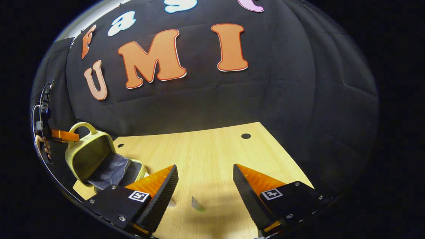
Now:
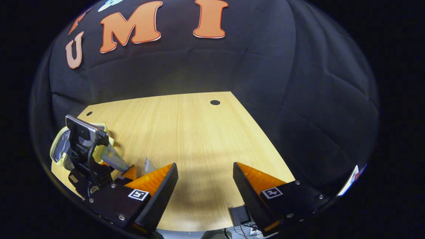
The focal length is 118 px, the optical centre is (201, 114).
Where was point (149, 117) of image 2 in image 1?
[184, 154]
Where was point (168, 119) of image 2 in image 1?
[204, 156]
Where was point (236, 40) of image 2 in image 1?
[259, 69]
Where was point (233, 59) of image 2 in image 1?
[259, 89]
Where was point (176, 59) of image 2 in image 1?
[205, 95]
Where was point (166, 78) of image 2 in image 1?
[197, 114]
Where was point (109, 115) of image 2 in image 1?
[143, 150]
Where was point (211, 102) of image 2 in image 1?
[242, 135]
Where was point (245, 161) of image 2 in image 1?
hidden
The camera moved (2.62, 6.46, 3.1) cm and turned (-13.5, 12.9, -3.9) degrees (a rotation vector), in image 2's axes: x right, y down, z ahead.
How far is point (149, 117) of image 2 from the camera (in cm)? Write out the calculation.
In image 1: (184, 154)
Lens distortion: too large to triangulate
Estimated depth ≈ 51.4 cm
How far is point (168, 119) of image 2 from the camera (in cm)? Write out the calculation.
In image 1: (204, 156)
Lens distortion: too large to triangulate
Estimated depth ≈ 50.3 cm
